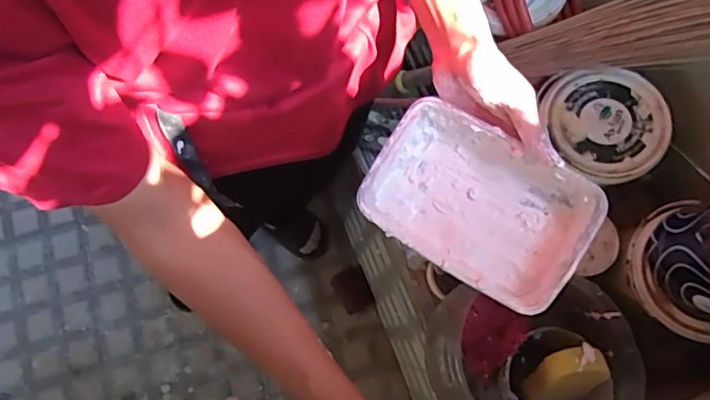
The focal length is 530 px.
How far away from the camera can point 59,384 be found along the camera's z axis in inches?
51.85

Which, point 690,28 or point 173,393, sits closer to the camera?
point 690,28

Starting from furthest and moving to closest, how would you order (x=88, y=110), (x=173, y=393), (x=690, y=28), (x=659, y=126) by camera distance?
(x=173, y=393) → (x=659, y=126) → (x=690, y=28) → (x=88, y=110)

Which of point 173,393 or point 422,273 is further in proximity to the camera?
point 173,393

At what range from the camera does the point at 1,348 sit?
131.6 centimetres

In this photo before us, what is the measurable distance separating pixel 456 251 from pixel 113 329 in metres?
1.20

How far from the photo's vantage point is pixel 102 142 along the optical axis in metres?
0.31

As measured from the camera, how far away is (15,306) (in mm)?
1346

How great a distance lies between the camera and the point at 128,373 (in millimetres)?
1335

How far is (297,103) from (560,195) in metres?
0.24

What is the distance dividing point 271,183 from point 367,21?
80.9cm

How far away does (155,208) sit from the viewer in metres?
0.39

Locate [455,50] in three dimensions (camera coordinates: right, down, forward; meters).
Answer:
(0.080, -0.120, 0.426)

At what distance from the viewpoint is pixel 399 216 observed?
462 mm

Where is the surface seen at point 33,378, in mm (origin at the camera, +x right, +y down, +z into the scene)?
(-828, 460, 1311)

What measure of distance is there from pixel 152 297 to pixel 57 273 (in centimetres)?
27.2

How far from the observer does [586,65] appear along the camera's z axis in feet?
2.50

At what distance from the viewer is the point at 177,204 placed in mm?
399

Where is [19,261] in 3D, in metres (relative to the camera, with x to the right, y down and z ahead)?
(-0.917, 0.168, 1.375)

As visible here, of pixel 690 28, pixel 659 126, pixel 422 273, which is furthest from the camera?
pixel 422 273

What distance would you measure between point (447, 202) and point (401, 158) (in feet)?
0.18

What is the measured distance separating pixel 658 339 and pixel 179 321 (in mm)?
1084
